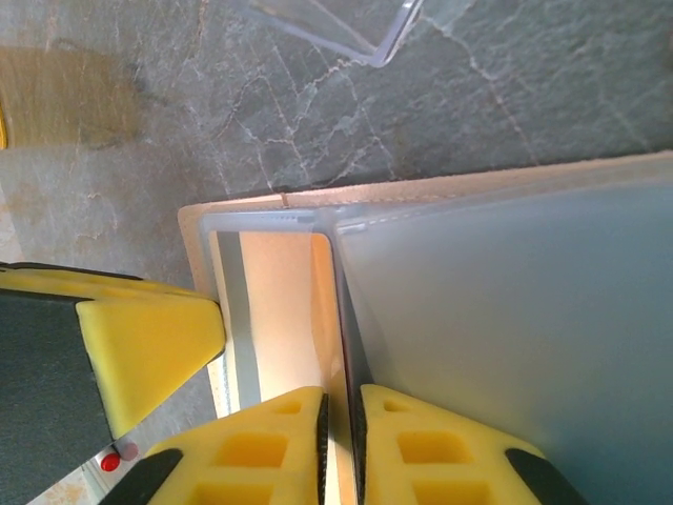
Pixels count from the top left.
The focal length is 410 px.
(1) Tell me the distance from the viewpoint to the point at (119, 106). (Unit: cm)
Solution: 16.5 cm
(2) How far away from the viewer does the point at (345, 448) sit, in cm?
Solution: 9.4 cm
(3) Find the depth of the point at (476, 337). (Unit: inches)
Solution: 2.6 in
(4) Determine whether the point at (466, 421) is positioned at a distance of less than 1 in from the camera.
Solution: No
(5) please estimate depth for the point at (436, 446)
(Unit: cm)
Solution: 7.1 cm
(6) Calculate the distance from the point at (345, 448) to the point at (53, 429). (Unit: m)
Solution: 0.069 m
